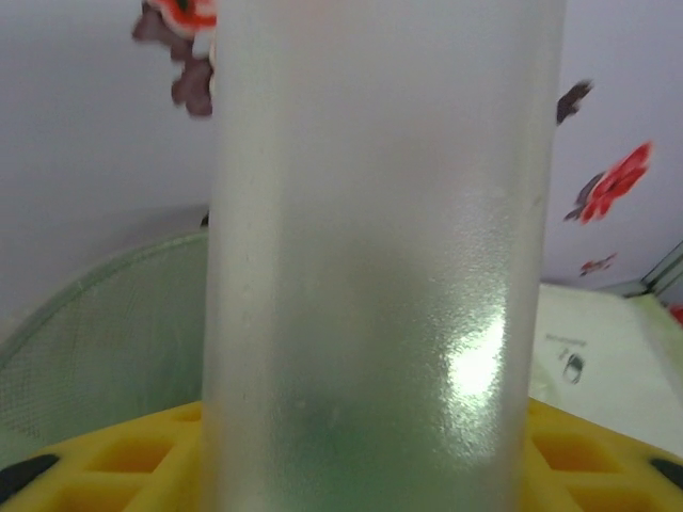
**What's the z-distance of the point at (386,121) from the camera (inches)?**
Judging by eye, the point at (386,121) is 2.3 inches from the camera.

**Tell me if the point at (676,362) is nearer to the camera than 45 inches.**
Yep.

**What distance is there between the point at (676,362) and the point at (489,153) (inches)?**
Measured in 3D, the distance from the point at (676,362) to the point at (489,153) is 29.6 inches.

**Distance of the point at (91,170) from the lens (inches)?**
Seen from the camera, the point at (91,170) lies at a depth of 11.4 inches.

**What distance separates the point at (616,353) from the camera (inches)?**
The camera is separated from the point at (616,353) by 19.3 inches.

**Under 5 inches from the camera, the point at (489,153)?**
Yep.

